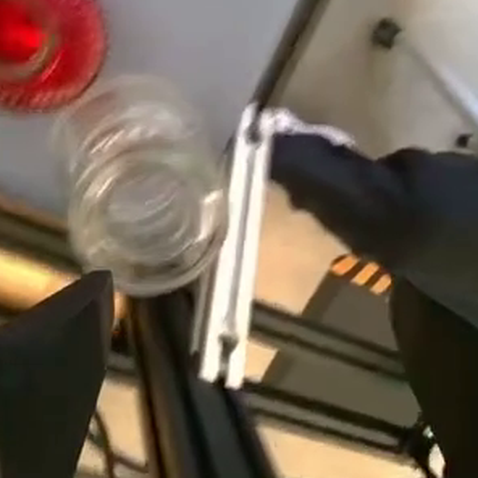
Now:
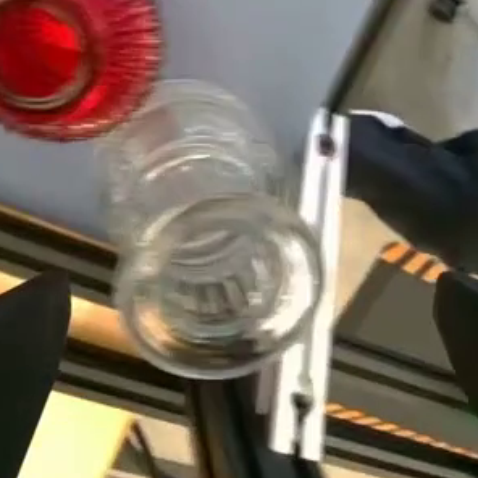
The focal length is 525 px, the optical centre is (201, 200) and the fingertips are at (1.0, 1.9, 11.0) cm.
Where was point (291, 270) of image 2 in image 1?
[202, 211]
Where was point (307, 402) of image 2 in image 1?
[232, 343]
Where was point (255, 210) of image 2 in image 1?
[180, 167]
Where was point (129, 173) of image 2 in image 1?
[81, 143]
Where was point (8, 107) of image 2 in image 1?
out of view
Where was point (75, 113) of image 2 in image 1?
[35, 85]
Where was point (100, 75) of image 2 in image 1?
[57, 57]
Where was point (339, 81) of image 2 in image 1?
[267, 81]
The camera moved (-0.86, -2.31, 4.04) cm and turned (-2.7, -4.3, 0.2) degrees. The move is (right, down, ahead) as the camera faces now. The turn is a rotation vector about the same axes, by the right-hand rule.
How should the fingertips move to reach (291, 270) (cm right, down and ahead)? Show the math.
Same point in image 1: (202, 211)
Lens distortion: small
With the camera's turn undone = (202, 211) rotated by (2.7, 4.3, -0.2) degrees = (241, 186)
Parallax in y = 186 - 270 = -84 px
Pixels from centre = 186 - 200 = -14 px
Depth = (focal length · move down - pixels from centre · move ahead) / parallax = (525 · (-2.31) - (-14) · 4.04) / (-84) = (-1212.75 - (-56.56)) / (-84) = -1156.19 / (-84) = 13.8 cm
Right of the camera = (x - centre x) · depth / focal length = (291 - 201) · 13.8 / 525 = 2.4 cm
Down from the camera = (y - centre y) · depth / focal length = (270 - 200) · 13.8 / 525 = 1.8 cm
From the fingertips = (right, down, depth) - fingertips = (2.4, 1.8, 13.8) - (1.0, 1.9, 11.0) = (1.4, -0.1, 2.8) cm
Between the fingers? no
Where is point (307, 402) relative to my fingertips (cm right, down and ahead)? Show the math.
Same point in image 1: (232, 343)
Lens distortion: small
With the camera's turn undone = (232, 343) rotated by (2.7, 4.3, -0.2) degrees = (272, 317)
Parallax in y = 317 - 402 = -85 px
Pixels from centre = 317 - 200 = 117 px
Depth = (focal length · move down - pixels from centre · move ahead) / parallax = (525 · (-2.31) - 117 · 4.04) / (-85) = (-1212.75 - 472.68) / (-85) = -1685.43 / (-85) = 19.8 cm
Right of the camera = (x - centre x) · depth / focal length = (307 - 201) · 19.8 / 525 = 4.0 cm
Down from the camera = (y - centre y) · depth / focal length = (402 - 200) · 19.8 / 525 = 7.6 cm
From the fingertips = (right, down, depth) - fingertips = (4.0, 7.6, 19.8) - (1.0, 1.9, 11.0) = (3.0, 5.7, 8.8) cm
Between the fingers? no
